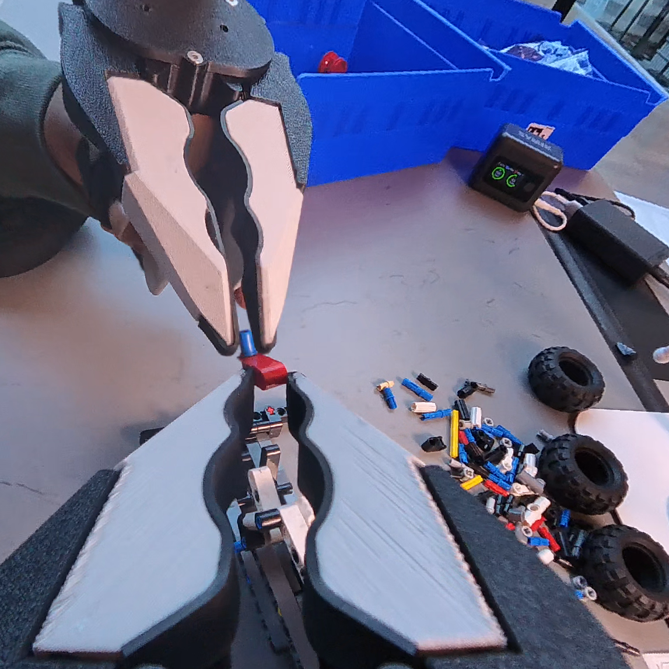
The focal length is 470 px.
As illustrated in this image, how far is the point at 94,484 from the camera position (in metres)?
0.082

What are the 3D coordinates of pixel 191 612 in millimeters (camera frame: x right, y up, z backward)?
(-20, -40, -59)

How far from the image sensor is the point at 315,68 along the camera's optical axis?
640 millimetres

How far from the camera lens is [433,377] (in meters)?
0.366

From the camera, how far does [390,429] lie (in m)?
0.315

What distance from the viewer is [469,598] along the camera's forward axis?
0.067m

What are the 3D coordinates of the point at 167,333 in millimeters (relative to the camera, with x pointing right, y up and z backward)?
(-111, -2, -303)

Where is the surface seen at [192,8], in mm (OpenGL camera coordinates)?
(-57, 122, -203)

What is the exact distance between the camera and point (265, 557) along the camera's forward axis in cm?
21.6

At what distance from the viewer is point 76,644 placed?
0.053 meters

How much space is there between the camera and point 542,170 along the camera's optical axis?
1.859 ft

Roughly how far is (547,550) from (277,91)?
11.29 inches

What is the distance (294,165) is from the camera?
7.56 inches

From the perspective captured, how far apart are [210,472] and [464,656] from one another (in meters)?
0.054
